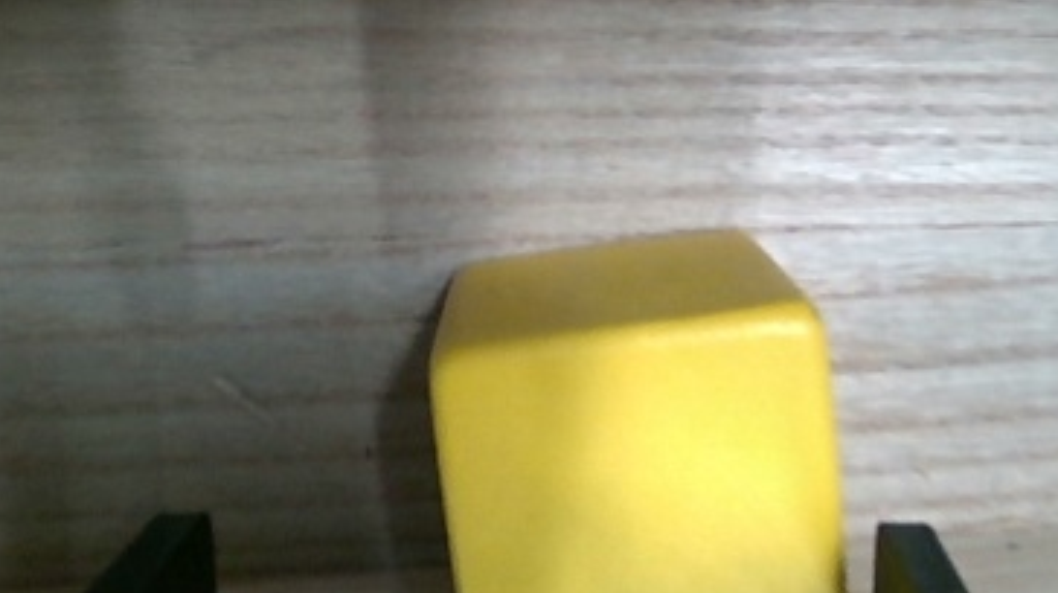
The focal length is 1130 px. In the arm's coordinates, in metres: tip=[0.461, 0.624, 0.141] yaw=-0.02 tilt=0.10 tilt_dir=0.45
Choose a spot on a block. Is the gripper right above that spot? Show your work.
Block: pixel (632, 460)
Going straight down, the gripper lands at: (555, 550)
Error right in the image ≈ 0.009 m
Error up in the image ≈ 0.022 m
Image right, in the arm's axes = (cos(yaw), sin(yaw)) = (cos(-0.02), sin(-0.02)) = (1.000, -0.020)
Image up, in the arm's axes = (-sin(yaw), cos(yaw)) = (0.020, 1.000)
Move = error right × image right + error up × image up = 0.009 × (1.000, -0.020) + 0.022 × (0.020, 1.000) = (0.009, 0.022) m
Target = tip + move = (0.461, 0.624) + (0.009, 0.022) = (0.470, 0.646) m
Distance to move = √(0.009² + 0.022²) = 0.024 m
Lined up (within 0.02 m)? 0.024 ≥ 0.02, so no
